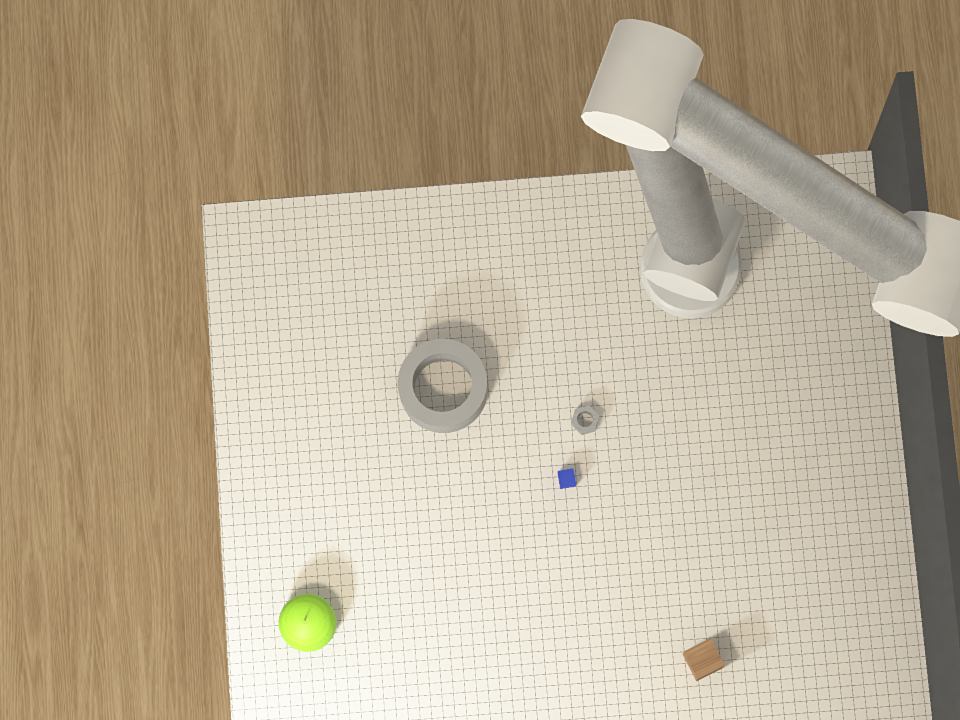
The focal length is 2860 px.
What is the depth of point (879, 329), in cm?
366.9
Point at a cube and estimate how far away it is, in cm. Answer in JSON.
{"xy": [703, 659], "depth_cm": 355.3}
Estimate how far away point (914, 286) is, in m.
3.051
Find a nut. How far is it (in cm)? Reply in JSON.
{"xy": [591, 414], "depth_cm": 364.4}
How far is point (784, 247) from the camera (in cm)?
369.4
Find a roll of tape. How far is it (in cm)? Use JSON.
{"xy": [431, 356], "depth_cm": 363.8}
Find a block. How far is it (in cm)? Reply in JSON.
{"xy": [566, 478], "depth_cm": 362.2}
